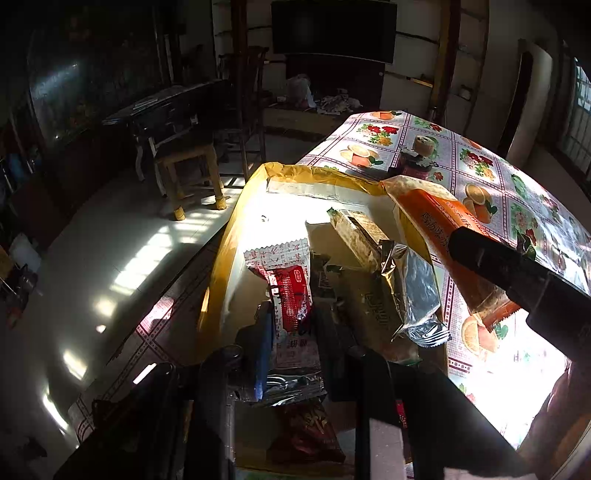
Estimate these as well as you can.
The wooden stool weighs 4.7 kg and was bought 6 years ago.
What's the camera depth reading for the point at (191, 185)? I need it in m.
1.495 m
From the viewpoint of this shot, is the point at (240, 387) under 0.032 m away?
No
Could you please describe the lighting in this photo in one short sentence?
The lighting is uneven, with bright sunlit patches and deep shadows.
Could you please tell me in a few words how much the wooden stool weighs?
It weighs 4.7 kg.
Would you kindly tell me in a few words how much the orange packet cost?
Sorry, the photo can't show that.
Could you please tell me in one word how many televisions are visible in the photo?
One
I want to know how far the dark red packet at (309, 432) is from the camera. I need it in m.
0.108 m
What margin of depth does the tan cracker pack at (358, 232) have over the small red-and-white snack packet at (285, 287)? I need it in m.
0.100 m
